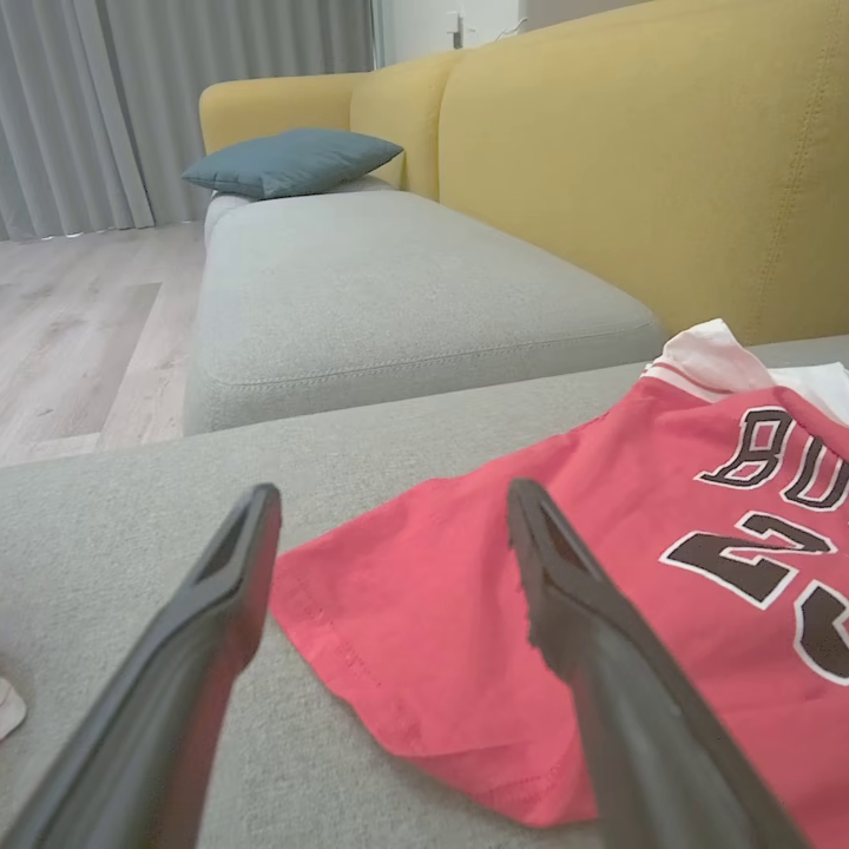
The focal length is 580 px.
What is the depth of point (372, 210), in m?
1.208
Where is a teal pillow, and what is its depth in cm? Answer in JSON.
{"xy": [290, 160], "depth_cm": 154.7}
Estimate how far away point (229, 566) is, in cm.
8.1
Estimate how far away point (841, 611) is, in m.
0.208
